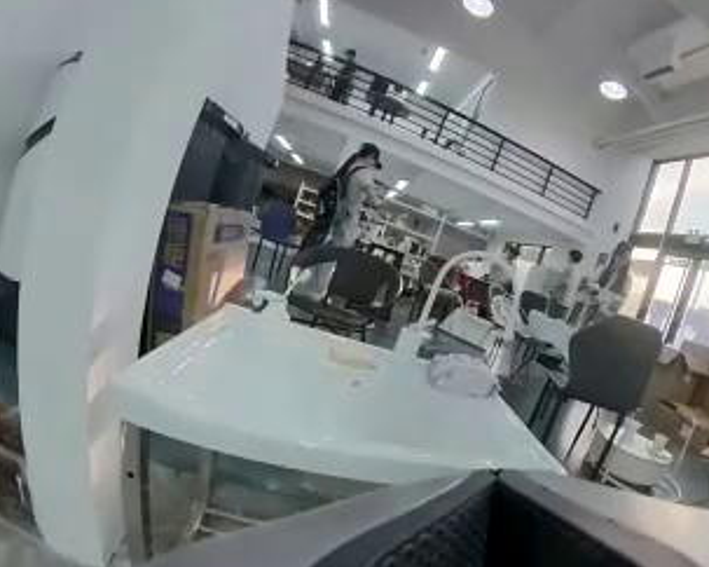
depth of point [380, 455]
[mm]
474 millimeters

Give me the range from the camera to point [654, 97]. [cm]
440.0 centimeters

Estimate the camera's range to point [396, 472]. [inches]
18.6 inches

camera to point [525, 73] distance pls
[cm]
554.2 centimeters

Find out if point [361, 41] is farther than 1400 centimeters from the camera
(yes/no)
no

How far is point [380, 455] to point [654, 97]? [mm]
7400 millimeters

